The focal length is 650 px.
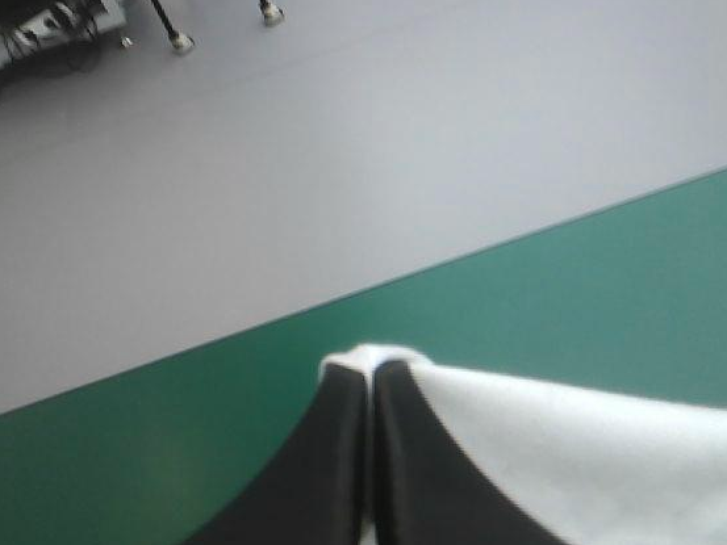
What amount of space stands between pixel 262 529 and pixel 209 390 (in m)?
0.525

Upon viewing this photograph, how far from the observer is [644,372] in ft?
1.628

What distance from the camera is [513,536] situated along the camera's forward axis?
6.8 cm

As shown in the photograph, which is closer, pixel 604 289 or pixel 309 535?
pixel 309 535

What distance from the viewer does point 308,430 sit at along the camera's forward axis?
96 mm

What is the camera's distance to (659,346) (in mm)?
505

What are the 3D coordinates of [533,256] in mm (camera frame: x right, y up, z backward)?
(151, 14, -580)

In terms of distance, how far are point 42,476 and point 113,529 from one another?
0.094m

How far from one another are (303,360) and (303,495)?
1.635ft

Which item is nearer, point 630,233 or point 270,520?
point 270,520

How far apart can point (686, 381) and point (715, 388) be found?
19 mm

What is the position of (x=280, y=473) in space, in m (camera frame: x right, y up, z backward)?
(-0.010, -0.025, -0.082)

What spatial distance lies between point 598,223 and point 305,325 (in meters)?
0.279

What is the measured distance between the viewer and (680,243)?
55.1 cm

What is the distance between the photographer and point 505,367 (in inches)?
20.66

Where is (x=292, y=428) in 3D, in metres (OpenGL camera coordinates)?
(-0.057, -0.126, -0.532)

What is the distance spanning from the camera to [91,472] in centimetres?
55.4

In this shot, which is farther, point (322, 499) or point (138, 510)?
point (138, 510)

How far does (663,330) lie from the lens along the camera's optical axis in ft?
1.682

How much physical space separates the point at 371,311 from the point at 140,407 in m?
0.219

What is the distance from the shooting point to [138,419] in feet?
1.881
